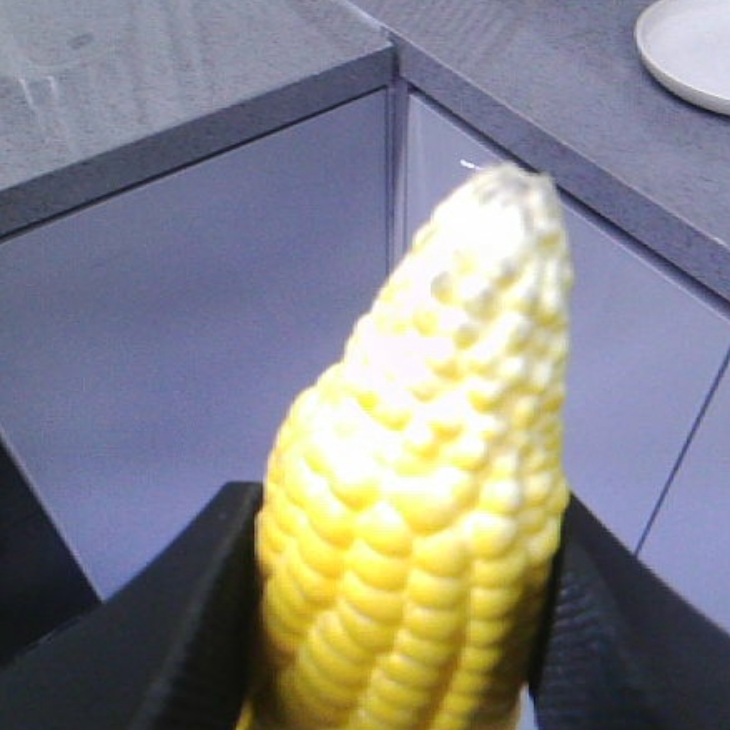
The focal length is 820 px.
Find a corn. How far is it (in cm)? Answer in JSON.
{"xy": [419, 493], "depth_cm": 9.1}
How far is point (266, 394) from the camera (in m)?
1.035
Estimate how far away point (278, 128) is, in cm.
75.4
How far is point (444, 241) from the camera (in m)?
0.091
